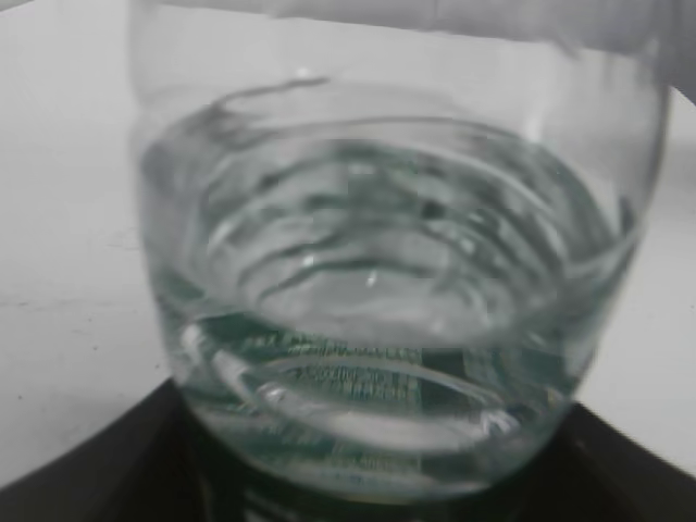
- Estimate the camera's range to the spot at pixel (42, 319). Tell me briefly.
- It's about 176 mm away.
- Work out which of the bottle at (393, 293) and the spot at pixel (92, 502) is closer to the camera. Tell me briefly.
- Going with the spot at pixel (92, 502).
- Camera-to-spot at pixel (568, 440) range? Tell me briefly.
- It's 81 mm away.
- Please tell me the depth of the spot at pixel (150, 240) as seen from the camera. Tell me briefly.
- Roughly 214 mm from the viewpoint.
- distance the spot at pixel (568, 440) and the bottle at (393, 293)
Tell me briefly.
- That's roughly 116 mm.
- In three-dimensional space, how far apart are the spot at pixel (420, 233) and the spot at pixel (410, 275)? Tell me briefly.
- 30 mm
- i need the depth for the spot at pixel (410, 275)
Tell me briefly.
- Approximately 204 mm.
